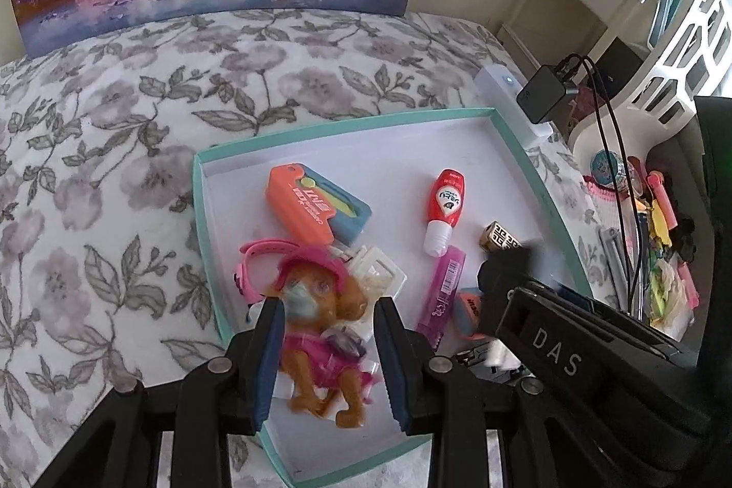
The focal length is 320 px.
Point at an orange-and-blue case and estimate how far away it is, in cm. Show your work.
Position in the image: (311, 203)
Endpoints: (268, 183), (356, 237)
Apparent span = √((356 - 268)² + (237 - 183)²) = 103 px
Actual span ≈ 6.9 cm
Distance from the camera = focal length × actual span / apparent span = 320 × 6.9 / 103 = 21.4 cm
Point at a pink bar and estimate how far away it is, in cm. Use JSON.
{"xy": [445, 288], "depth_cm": 21.3}
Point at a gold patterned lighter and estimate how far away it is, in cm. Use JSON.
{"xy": [500, 235], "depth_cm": 23.3}
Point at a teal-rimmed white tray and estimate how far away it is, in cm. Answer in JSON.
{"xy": [205, 201], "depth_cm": 21.5}
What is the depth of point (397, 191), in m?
0.25
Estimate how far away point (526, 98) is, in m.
0.29
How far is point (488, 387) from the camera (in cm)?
7.1
